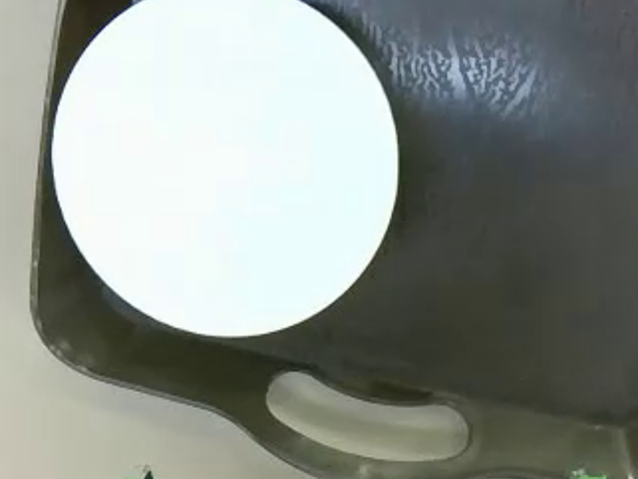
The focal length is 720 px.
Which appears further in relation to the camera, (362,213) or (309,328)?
(309,328)

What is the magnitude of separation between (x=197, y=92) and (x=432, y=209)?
10.0cm

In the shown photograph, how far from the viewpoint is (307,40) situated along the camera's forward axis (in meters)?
0.223

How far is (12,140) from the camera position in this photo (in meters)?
0.291

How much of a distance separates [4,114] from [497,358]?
0.233 m

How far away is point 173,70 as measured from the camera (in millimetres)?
228

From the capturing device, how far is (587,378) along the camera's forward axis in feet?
0.931

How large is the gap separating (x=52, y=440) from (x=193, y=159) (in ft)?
0.588

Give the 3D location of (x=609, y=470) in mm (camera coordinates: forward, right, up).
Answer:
(276, 122, -96)

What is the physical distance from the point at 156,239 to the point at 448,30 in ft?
0.421

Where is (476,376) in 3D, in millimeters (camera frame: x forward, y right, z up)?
(290, 65, -56)

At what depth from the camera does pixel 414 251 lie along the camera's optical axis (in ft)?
0.915

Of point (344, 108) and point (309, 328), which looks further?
point (309, 328)

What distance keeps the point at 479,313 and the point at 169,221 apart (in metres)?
0.127

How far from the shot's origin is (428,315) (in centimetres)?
28.5

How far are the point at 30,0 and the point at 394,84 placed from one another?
0.154 meters

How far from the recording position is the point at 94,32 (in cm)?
25.8

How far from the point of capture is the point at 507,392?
11.41 inches

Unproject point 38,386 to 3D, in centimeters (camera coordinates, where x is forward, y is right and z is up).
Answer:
(32.2, -13.4, -6.8)

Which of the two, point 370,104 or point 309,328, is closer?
point 370,104

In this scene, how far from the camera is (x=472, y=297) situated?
281mm
